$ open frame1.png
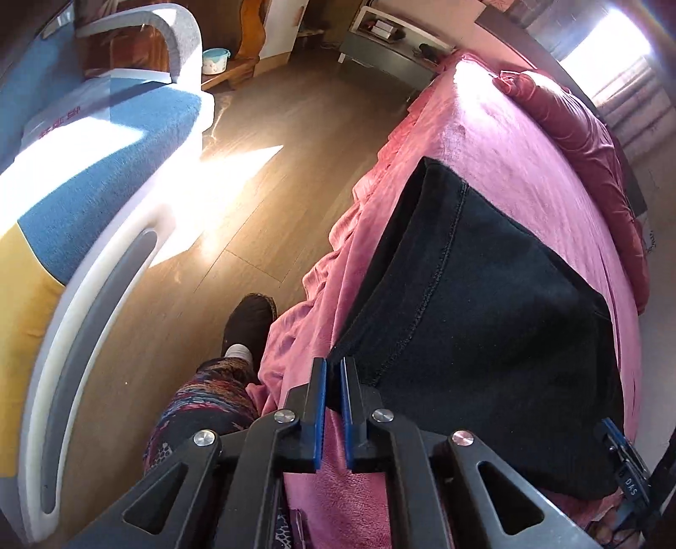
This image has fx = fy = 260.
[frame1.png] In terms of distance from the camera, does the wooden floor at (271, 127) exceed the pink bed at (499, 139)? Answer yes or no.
Yes.
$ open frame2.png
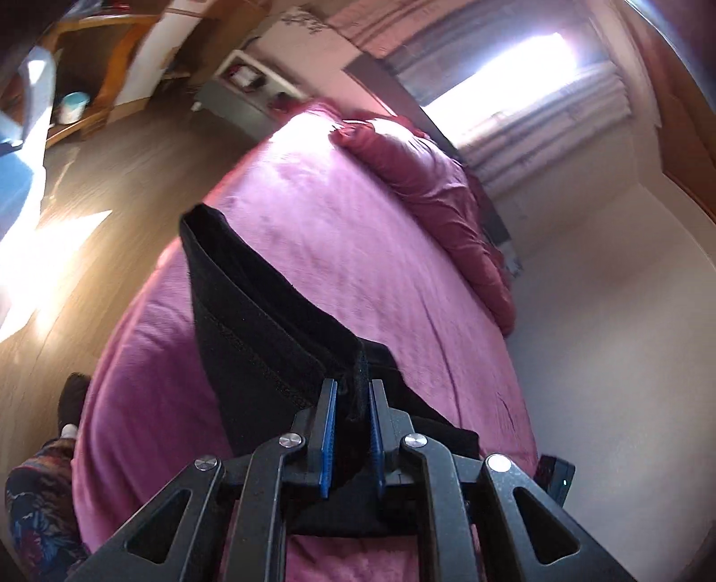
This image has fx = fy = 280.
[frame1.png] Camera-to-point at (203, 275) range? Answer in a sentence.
The point at (203, 275) sits about 55.7 centimeters away.
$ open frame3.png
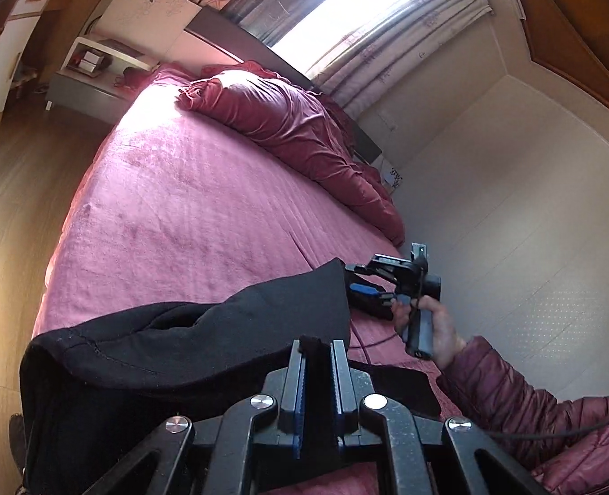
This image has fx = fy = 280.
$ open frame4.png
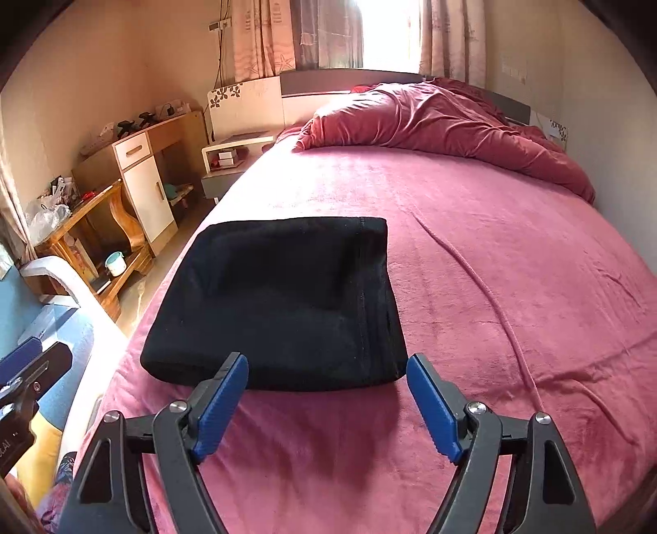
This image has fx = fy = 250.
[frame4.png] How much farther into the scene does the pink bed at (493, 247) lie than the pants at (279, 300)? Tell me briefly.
About 13.7 centimeters further away.
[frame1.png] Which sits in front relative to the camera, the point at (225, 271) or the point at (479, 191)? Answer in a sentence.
The point at (479, 191) is nearer the lens.
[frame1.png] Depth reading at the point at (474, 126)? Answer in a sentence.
It's about 28.9 centimeters away.
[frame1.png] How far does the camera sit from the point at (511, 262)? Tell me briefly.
About 16.9 centimeters from the camera.
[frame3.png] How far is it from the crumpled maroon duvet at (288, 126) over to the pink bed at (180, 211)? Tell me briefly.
Roughly 84.4 centimeters.
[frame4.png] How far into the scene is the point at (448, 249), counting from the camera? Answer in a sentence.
I'd say 39.4 centimeters.
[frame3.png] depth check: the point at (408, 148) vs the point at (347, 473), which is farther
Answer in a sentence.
The point at (408, 148) is the farther one.
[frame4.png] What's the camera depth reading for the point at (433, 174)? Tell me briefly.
67.8 centimeters or so.
